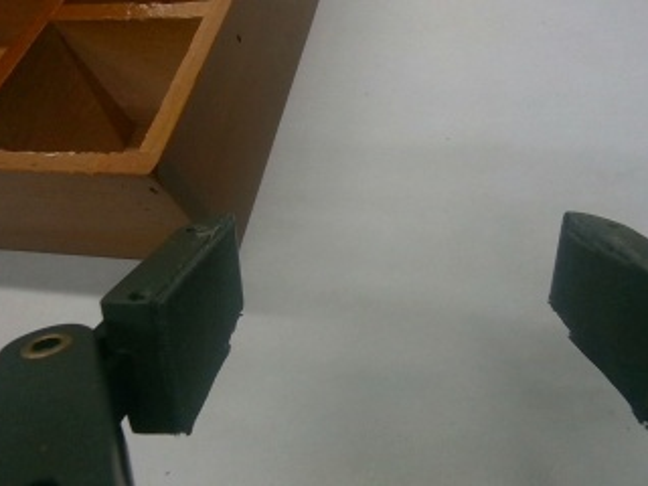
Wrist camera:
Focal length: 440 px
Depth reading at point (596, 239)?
approximately 79 millimeters
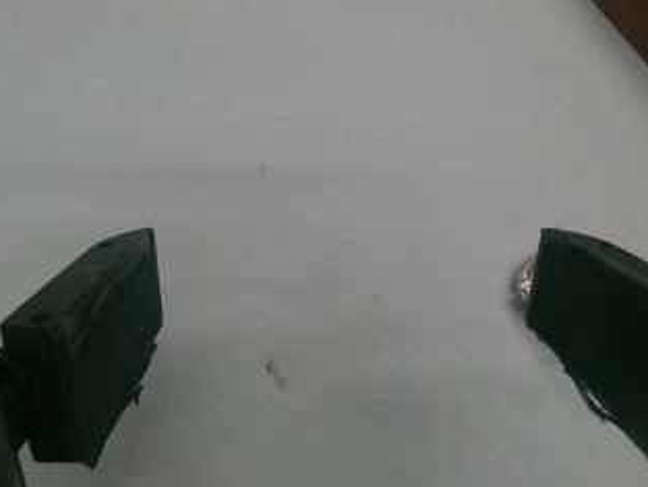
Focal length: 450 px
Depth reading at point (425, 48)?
approximately 213 millimeters
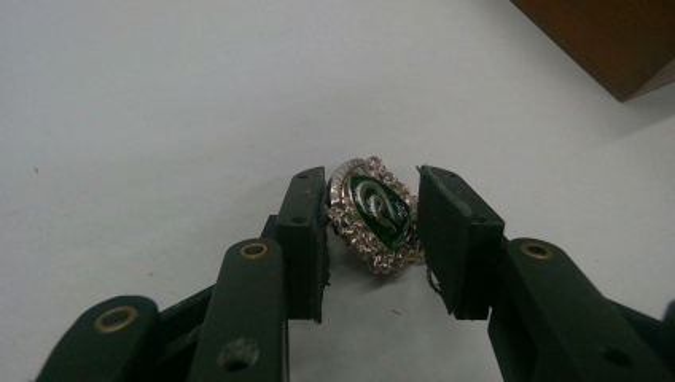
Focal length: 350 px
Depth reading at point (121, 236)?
approximately 107 millimeters
